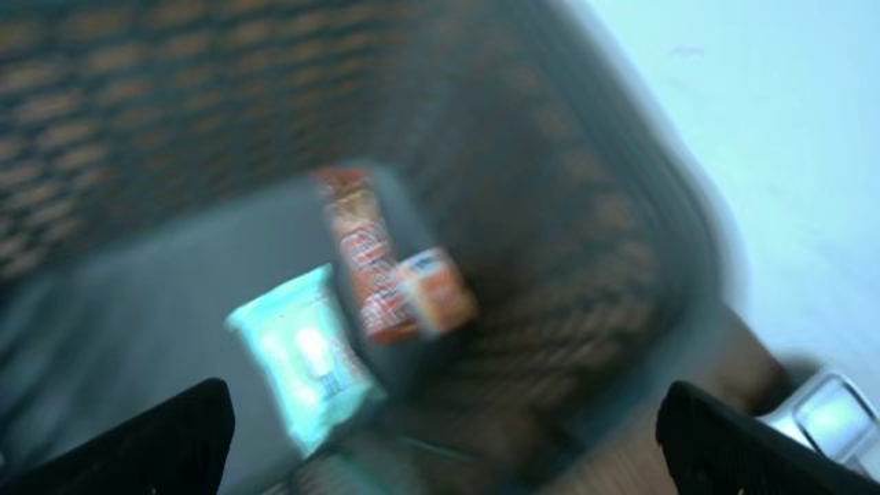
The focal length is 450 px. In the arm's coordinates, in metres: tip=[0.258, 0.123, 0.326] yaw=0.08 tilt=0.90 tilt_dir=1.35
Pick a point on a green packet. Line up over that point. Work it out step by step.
Green packet: at (289, 323)
Going straight down, the gripper lands at: (309, 420)
Gap right in the image: about -0.025 m
Gap up in the image: about 0.072 m
Image right, in the arm's axes = (cos(yaw), sin(yaw)) = (cos(0.08), sin(0.08)) = (0.997, 0.080)
Image up, in the arm's axes = (-sin(yaw), cos(yaw)) = (-0.080, 0.997)
Move = gap right * image right + gap up * image up = -0.025 * (0.997, 0.080) + 0.072 * (-0.080, 0.997) = (-0.031, 0.070) m
Target = tip + move = (0.258, 0.123) + (-0.031, 0.070) = (0.227, 0.193) m
Length of the move = sqrt((-0.031)^2 + 0.070^2) = 0.077 m
Already lined up (within 0.02 m)? 0.077 >= 0.02, so no
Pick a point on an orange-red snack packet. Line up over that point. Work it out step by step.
Orange-red snack packet: at (347, 190)
Going straight down, the gripper lands at: (309, 420)
Gap right in the image: about 0.011 m
Gap up in the image: about 0.209 m
Image right, in the arm's axes = (cos(yaw), sin(yaw)) = (cos(0.08), sin(0.08)) = (0.997, 0.080)
Image up, in the arm's axes = (-sin(yaw), cos(yaw)) = (-0.080, 0.997)
Move = gap right * image right + gap up * image up = 0.011 * (0.997, 0.080) + 0.209 * (-0.080, 0.997) = (-0.006, 0.209) m
Target = tip + move = (0.258, 0.123) + (-0.006, 0.209) = (0.252, 0.332) m
Length of the move = sqrt((-0.006)^2 + 0.209^2) = 0.209 m
Already lined up (within 0.02 m)? 0.209 >= 0.02, so no
